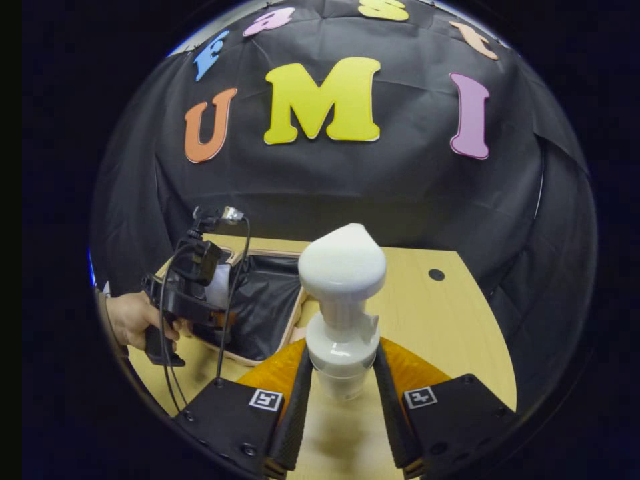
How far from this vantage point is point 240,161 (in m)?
0.72

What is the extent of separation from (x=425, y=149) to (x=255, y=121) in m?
0.57

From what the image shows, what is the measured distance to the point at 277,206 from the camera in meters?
0.76

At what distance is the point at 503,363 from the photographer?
0.917ft

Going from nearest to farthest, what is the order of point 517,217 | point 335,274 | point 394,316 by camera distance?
point 335,274 < point 394,316 < point 517,217

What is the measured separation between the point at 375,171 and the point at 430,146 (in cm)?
20.2

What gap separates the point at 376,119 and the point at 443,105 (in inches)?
8.93

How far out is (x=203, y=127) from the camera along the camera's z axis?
687mm

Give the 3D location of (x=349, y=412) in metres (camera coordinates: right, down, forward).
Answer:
(0.041, 0.319, 0.249)

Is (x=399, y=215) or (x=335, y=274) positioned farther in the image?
(x=399, y=215)

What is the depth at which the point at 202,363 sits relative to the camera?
1.134 ft

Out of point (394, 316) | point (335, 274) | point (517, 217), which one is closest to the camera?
point (335, 274)

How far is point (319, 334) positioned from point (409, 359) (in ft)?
0.17

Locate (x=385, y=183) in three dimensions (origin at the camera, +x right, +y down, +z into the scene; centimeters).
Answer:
(20.1, -20.6, 65.2)

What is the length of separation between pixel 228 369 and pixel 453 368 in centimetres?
46.6

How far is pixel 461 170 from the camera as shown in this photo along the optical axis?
0.58m

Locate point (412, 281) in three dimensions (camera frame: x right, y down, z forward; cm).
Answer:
(26.5, 12.9, 57.9)

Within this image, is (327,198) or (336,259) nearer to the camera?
(336,259)

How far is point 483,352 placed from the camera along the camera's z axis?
0.33m

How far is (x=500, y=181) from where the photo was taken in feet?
1.86

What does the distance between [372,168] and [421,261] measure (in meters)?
0.38

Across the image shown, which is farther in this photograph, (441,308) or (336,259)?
(441,308)

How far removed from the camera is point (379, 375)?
87 millimetres
